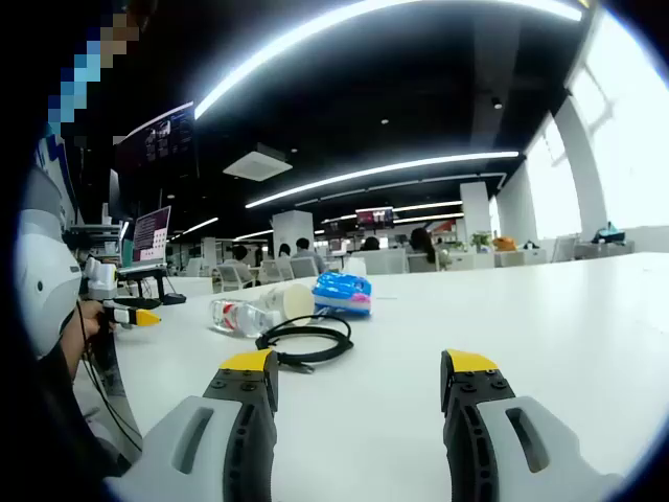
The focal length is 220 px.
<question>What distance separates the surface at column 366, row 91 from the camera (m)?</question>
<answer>2.4 m</answer>
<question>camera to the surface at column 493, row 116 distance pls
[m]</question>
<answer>2.6 m</answer>
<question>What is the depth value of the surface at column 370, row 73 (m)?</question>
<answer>2.0 m</answer>
